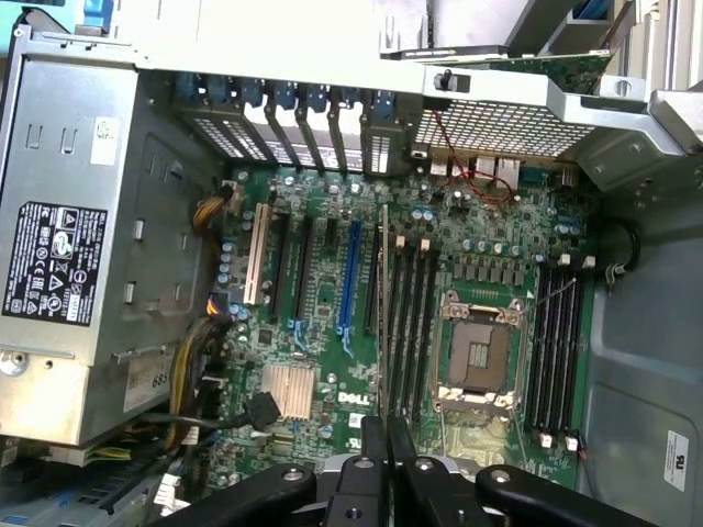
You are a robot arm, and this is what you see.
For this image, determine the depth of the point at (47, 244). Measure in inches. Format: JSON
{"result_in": 9.2}
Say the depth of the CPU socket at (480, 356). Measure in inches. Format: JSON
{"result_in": 14.4}
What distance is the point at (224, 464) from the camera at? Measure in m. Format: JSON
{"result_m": 0.368}
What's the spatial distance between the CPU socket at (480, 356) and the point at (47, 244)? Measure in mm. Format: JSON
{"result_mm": 318}
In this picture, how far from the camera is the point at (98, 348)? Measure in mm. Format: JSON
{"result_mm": 233}
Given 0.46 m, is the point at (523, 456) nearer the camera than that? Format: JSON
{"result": true}
